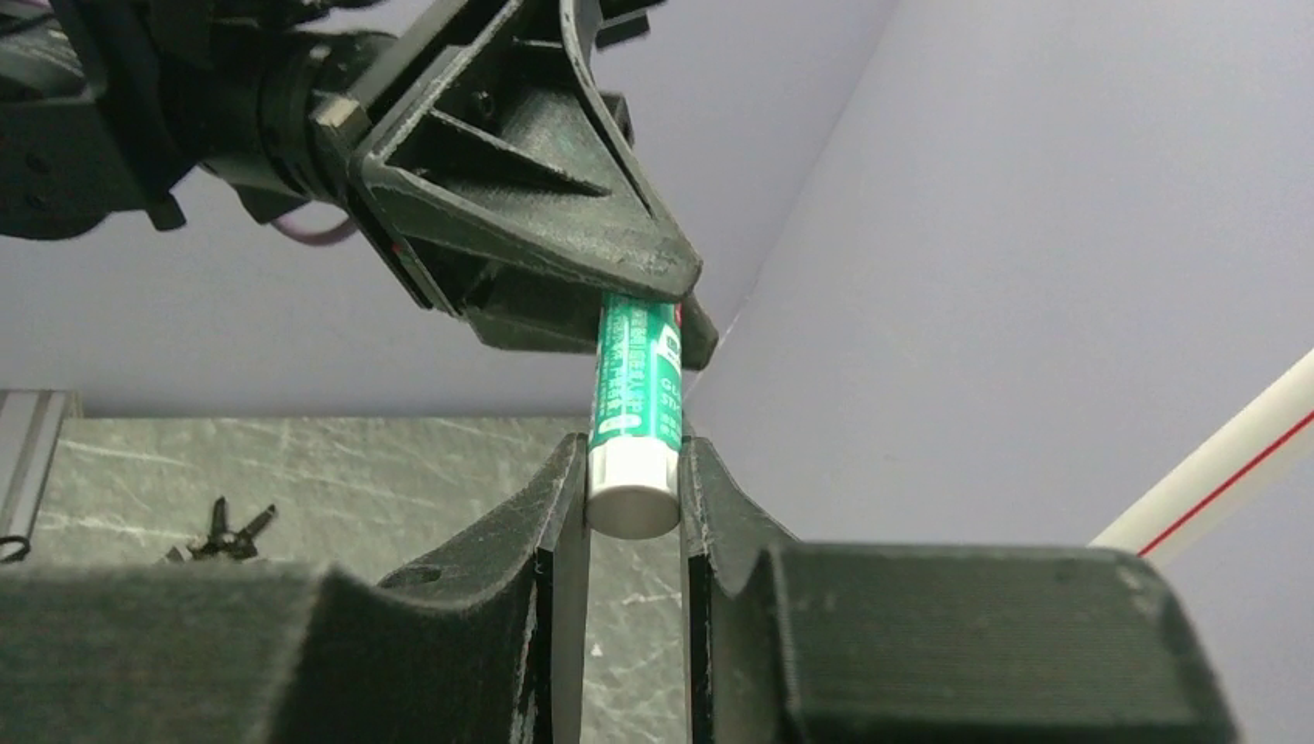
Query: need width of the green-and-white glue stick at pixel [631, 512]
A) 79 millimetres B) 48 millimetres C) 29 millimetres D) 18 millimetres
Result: D) 18 millimetres
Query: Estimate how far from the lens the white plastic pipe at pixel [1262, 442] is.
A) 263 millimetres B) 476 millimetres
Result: A) 263 millimetres
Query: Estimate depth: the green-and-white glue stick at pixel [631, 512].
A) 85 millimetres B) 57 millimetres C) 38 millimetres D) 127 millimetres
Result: D) 127 millimetres
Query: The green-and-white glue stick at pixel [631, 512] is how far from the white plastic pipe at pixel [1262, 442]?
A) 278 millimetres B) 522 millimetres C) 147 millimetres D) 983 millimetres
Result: A) 278 millimetres
